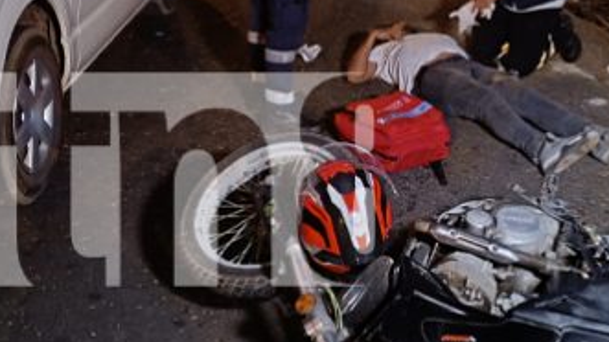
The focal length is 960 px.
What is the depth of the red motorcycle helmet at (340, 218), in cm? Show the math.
Opposite edges: (346, 159), (346, 277)
Physical span ≈ 37.4 cm
Span in the image = 277 − 159 = 118 px
Distance = focal length × physical span ÷ span in the image = 960 × 37.4 ÷ 118 = 304.3 cm
